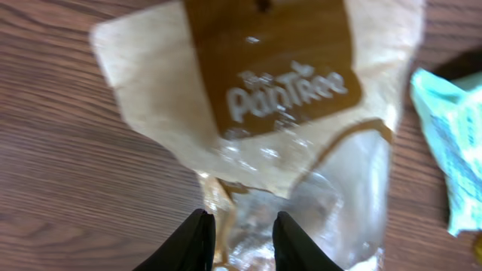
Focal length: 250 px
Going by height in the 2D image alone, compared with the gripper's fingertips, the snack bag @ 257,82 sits higher.
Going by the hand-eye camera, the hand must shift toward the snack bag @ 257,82 up.
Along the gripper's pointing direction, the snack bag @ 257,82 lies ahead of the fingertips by 6 centimeters.
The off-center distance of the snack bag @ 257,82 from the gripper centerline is 1 centimeter to the right.
